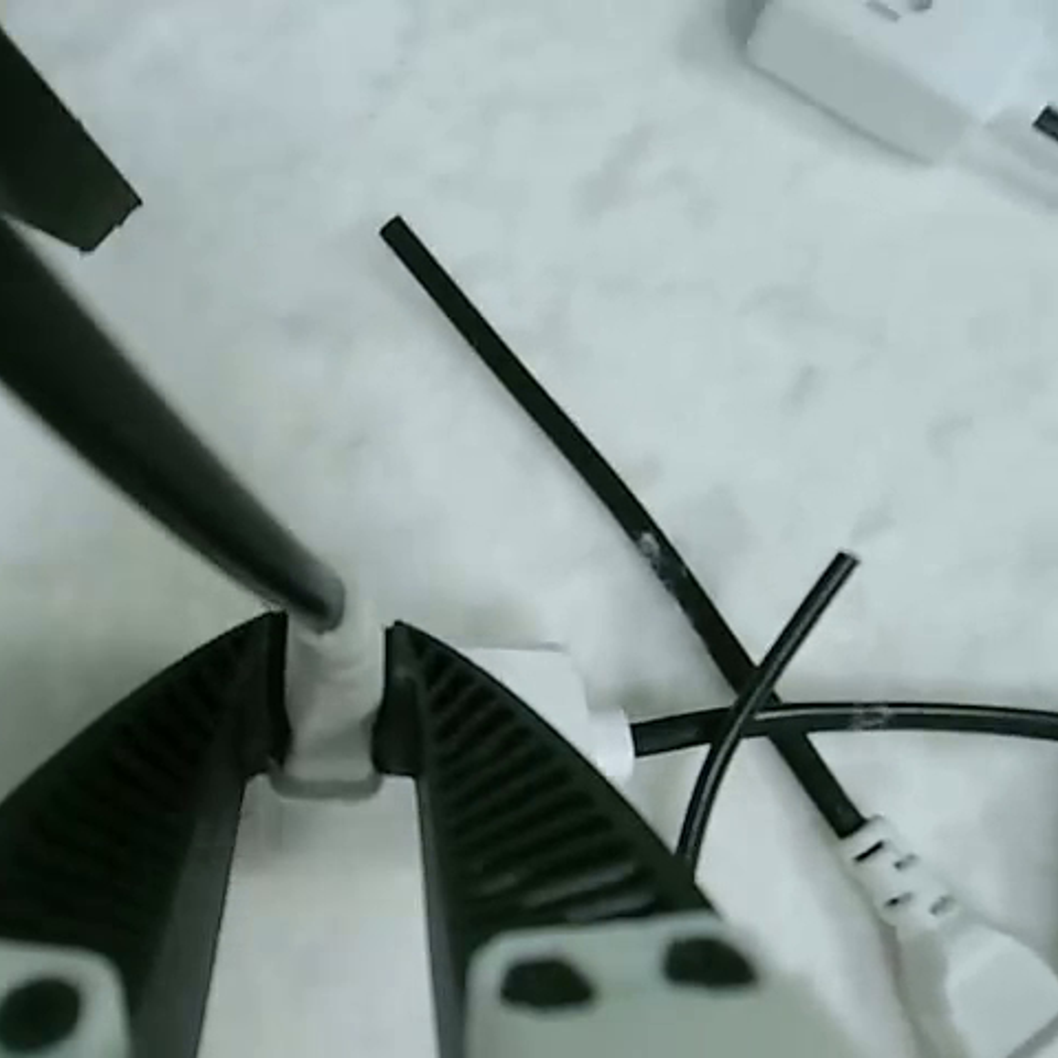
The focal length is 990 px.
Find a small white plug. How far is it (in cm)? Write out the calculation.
Position in the image: (984, 997)
Edge pixels: (907, 1003), (979, 919)
Size in pixels = √((979 - 907)² + (1003 - 919)²) = 111 px
Real size ≈ 1.7 cm
Distance from the camera = focal length · real size / size in pixels = 990 · 1.7 / 111 = 15.2 cm
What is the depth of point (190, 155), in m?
0.20
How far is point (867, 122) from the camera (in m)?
0.21
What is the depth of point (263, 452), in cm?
17.8
